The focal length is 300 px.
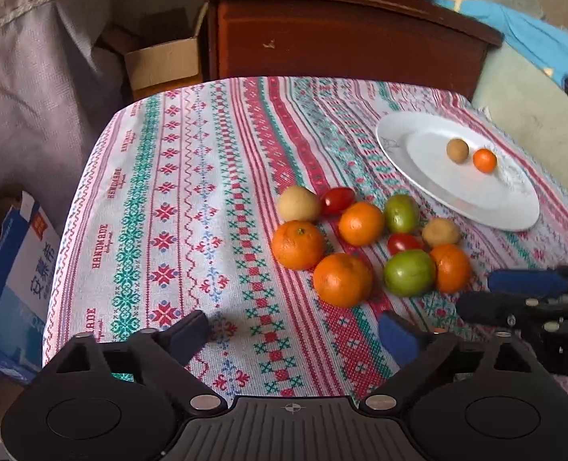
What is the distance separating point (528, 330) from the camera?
98mm

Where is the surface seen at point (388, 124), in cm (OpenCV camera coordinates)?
(11.6, -12.0, 30.5)

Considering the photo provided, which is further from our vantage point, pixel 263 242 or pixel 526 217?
pixel 526 217

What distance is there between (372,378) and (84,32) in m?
0.526

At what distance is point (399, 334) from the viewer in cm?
11.6

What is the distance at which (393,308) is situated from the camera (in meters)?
0.168

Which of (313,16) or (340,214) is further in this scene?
(313,16)

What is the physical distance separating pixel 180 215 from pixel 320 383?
151 millimetres

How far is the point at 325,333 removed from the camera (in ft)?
0.513

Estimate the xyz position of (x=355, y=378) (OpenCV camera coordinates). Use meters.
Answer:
(0.036, 0.076, 0.138)

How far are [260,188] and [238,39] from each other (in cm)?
22.5

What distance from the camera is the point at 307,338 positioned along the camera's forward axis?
15.4 centimetres

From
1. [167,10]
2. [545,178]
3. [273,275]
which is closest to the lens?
[273,275]

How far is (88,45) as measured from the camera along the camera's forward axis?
303 mm

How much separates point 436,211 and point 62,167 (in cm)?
52.0

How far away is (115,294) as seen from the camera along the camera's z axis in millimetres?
163

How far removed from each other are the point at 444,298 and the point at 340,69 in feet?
1.099

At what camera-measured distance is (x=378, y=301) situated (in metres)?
0.172

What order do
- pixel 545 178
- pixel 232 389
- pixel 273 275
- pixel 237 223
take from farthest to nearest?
pixel 545 178 > pixel 237 223 > pixel 273 275 > pixel 232 389

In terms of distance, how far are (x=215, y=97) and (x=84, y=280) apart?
10.19 inches

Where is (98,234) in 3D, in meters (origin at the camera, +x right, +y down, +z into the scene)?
(-0.138, 0.002, 0.192)

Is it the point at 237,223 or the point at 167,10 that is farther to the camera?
the point at 167,10

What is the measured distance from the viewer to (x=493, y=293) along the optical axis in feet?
0.419
